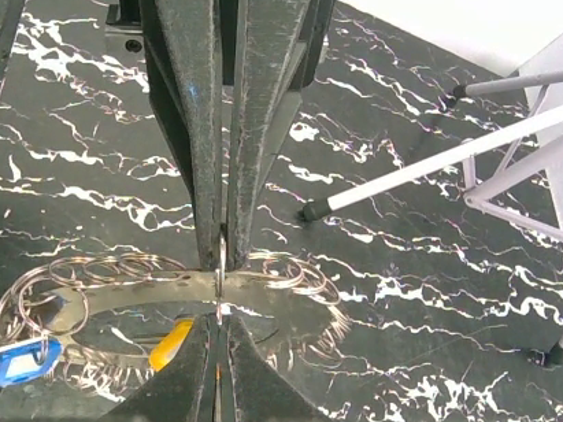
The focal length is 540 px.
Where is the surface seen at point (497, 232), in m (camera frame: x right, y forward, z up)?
(0.264, 0.686, -0.027)

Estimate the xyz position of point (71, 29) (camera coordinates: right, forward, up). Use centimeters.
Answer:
(-19.3, 49.0, 16.7)

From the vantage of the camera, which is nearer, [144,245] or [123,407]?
[123,407]

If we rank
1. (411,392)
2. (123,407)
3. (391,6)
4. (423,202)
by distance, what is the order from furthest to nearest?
(391,6) → (423,202) → (411,392) → (123,407)

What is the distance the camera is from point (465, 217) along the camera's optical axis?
665mm

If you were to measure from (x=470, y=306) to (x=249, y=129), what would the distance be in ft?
1.709

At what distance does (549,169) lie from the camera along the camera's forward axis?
32.29 inches

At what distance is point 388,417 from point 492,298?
0.725 feet

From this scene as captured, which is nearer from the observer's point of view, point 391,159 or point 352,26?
point 391,159

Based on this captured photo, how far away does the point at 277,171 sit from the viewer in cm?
54.2

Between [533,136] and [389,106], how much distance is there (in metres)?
0.284

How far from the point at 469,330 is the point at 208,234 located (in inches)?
19.70

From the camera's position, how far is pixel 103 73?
0.486 meters

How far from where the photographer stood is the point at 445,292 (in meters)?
0.592

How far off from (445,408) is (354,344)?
4.55 inches

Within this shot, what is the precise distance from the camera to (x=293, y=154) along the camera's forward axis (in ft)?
1.857

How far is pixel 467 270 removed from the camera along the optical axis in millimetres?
626

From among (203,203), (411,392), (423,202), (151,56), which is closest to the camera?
(203,203)

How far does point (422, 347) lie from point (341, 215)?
153 millimetres

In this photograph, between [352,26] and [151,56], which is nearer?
[151,56]

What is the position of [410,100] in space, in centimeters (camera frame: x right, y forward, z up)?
(16.1, 71.4, 13.8)

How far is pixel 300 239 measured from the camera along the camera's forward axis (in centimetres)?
52.0

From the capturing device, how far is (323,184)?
0.569 metres
